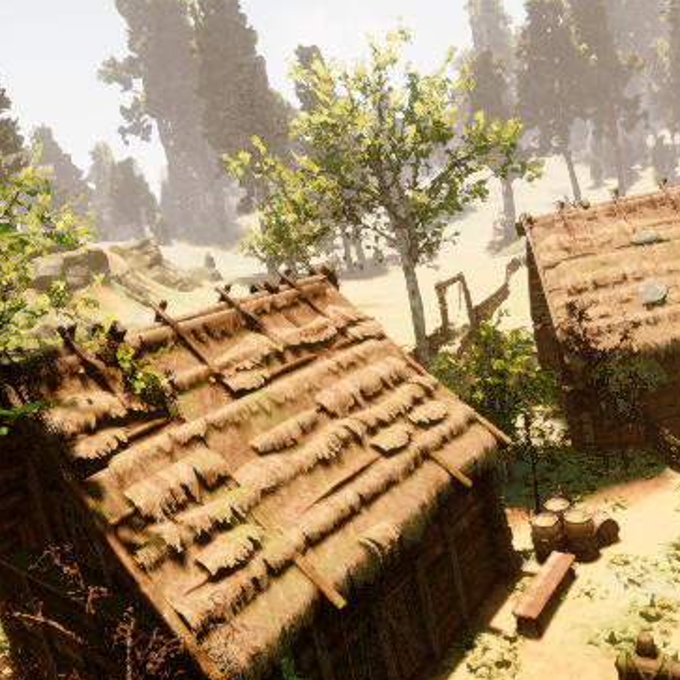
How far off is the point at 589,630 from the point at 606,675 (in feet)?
3.58

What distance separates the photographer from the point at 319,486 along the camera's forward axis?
36.5 feet

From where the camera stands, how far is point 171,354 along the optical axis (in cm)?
1205

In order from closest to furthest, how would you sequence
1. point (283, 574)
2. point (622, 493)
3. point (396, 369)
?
point (283, 574), point (396, 369), point (622, 493)

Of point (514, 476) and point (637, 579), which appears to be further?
point (514, 476)

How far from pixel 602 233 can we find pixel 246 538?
1741 centimetres

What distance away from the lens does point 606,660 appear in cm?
1129

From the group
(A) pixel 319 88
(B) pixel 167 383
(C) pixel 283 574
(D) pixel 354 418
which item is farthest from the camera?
(A) pixel 319 88

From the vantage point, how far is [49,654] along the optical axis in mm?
12753

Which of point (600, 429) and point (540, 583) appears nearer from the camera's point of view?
point (540, 583)

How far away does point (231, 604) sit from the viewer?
8.87 metres

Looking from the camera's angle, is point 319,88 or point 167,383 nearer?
point 167,383

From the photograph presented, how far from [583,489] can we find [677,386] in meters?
4.90

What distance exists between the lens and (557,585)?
13.0 meters

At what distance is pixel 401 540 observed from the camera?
11.1 meters

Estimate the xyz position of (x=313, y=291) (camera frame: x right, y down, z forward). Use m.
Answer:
(-0.65, -1.26, 15.29)

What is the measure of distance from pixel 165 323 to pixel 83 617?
5.60 m

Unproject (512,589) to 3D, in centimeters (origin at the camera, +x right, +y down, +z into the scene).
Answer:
(401, 575, 1405)

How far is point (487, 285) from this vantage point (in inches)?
2193

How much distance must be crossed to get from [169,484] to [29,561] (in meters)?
5.07

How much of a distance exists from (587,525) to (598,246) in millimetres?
10925

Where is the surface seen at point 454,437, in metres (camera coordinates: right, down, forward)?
(2.58, 2.17, 13.48)

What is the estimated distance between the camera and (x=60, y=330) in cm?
1113
